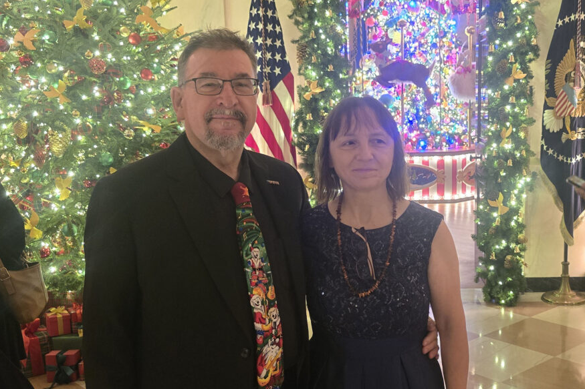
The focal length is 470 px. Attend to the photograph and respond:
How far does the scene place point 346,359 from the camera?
5.70 feet

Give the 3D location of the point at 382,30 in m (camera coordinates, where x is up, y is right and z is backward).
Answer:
(3.32, 1.82, -9.49)

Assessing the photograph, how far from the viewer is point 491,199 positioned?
17.0 ft

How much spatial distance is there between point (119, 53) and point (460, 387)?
10.3 ft

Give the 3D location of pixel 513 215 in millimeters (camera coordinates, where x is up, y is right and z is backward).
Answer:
(-235, 2423, -5173)

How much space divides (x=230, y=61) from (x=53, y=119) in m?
2.42

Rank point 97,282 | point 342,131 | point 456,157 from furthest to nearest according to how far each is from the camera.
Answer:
point 456,157, point 342,131, point 97,282

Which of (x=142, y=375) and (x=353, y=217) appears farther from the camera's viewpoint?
(x=353, y=217)

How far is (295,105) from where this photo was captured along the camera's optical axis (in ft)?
19.3

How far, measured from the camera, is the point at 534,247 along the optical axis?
17.7ft

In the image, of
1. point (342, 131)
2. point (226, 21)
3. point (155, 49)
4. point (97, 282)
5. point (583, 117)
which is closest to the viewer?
point (97, 282)

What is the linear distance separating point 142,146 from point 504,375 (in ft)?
10.8

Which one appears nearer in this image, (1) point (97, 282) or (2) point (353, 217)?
(1) point (97, 282)

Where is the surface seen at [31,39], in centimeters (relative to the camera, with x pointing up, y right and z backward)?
(110, -186, -334)

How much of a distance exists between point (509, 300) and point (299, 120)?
10.0ft

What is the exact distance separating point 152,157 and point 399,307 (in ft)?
3.39

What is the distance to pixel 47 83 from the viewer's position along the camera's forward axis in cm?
350

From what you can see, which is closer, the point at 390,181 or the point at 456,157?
the point at 390,181

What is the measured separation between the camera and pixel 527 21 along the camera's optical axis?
16.1 feet

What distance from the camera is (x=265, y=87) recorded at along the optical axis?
530 centimetres

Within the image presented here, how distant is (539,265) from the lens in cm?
542

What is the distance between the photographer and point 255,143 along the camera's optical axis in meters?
5.69

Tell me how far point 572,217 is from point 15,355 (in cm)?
507
